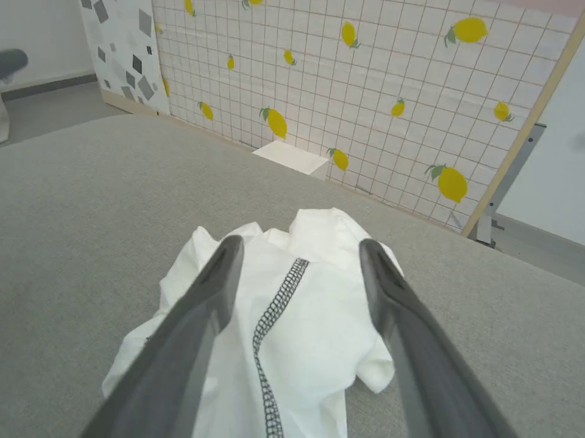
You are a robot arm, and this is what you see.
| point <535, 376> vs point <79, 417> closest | point <79, 417> |
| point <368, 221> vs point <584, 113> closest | point <368, 221> |
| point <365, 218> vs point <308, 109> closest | point <365, 218> |
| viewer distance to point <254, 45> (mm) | 942 |
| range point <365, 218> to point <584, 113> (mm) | 788 |
